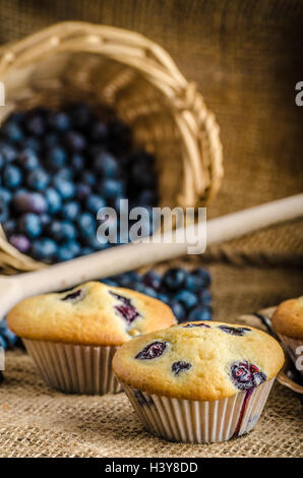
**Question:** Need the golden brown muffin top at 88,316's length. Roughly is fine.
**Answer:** About 74 mm.

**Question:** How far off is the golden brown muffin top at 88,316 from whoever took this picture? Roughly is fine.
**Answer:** The golden brown muffin top at 88,316 sits about 392 mm away.

